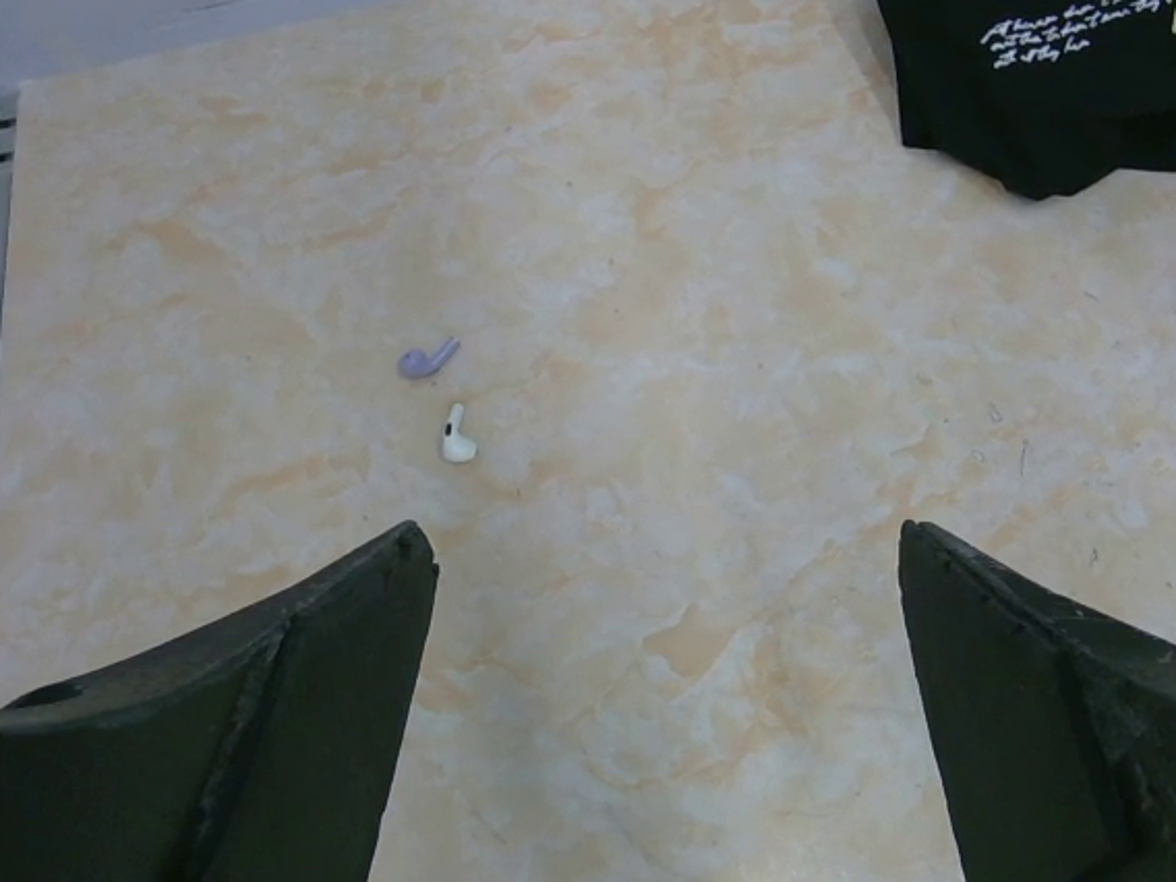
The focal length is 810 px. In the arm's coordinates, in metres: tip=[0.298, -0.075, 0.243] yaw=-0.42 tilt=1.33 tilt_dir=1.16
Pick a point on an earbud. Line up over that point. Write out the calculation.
Earbud: at (456, 448)
Going straight down, the gripper lands at: (701, 713)
Gap right in the image: about -0.117 m
Gap up in the image: about 0.122 m
Image right, in the arm's axes = (cos(yaw), sin(yaw)) = (cos(-0.42), sin(-0.42)) = (0.913, -0.408)
Image up, in the arm's axes = (-sin(yaw), cos(yaw)) = (0.408, 0.913)
Move = gap right * image right + gap up * image up = -0.117 * (0.913, -0.408) + 0.122 * (0.408, 0.913) = (-0.057, 0.159) m
Target = tip + move = (0.298, -0.075) + (-0.057, 0.159) = (0.241, 0.084) m
Distance to move = sqrt((-0.057)^2 + 0.159^2) = 0.169 m
Already lined up (within 0.02 m)? 0.169 >= 0.02, so no
